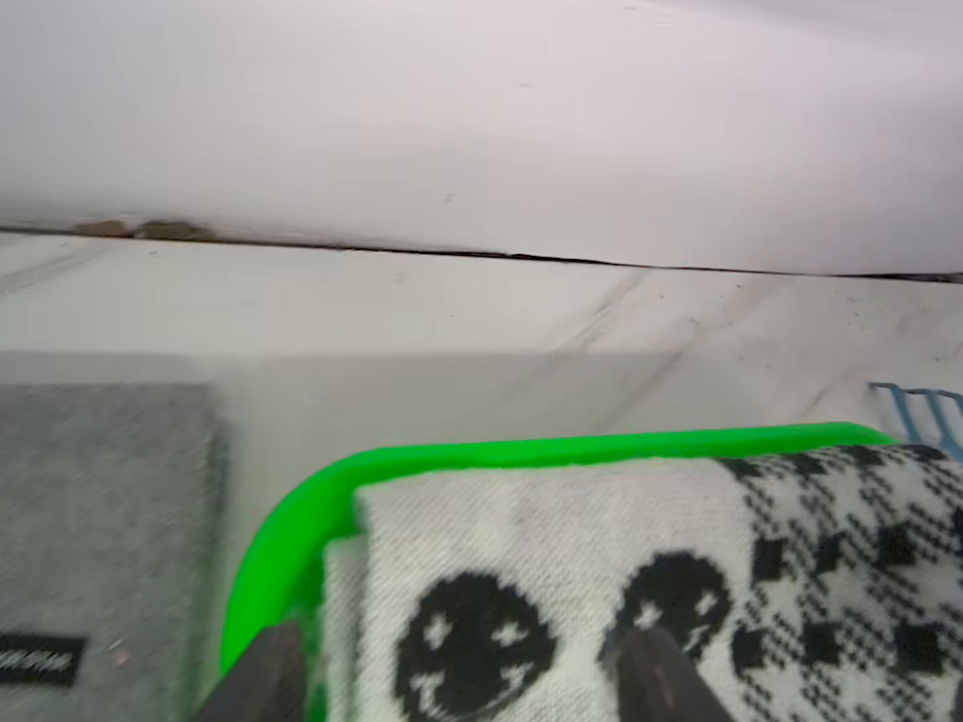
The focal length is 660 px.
Operator: Determine the left-right offset of the green basket near x=281, y=571 from the fingertips.
Robot: 7.5 centimetres left.
Operator: Project the fingertip-to-green basket near x=281, y=571 vector onto the approach axis: how long is it?
Robot: Approx. 11.7 centimetres.
